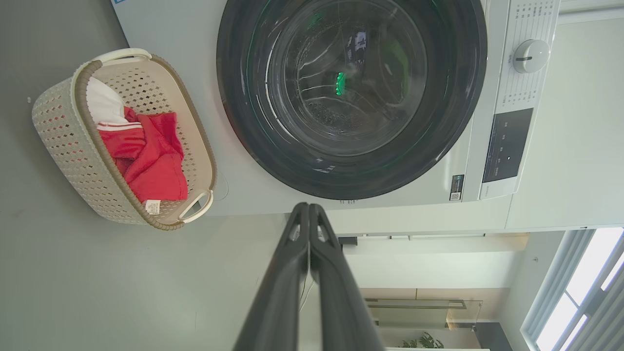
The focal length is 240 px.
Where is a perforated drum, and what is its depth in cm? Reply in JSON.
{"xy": [336, 117], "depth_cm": 49.0}
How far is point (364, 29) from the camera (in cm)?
41.0
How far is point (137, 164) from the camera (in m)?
0.375
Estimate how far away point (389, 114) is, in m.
0.463
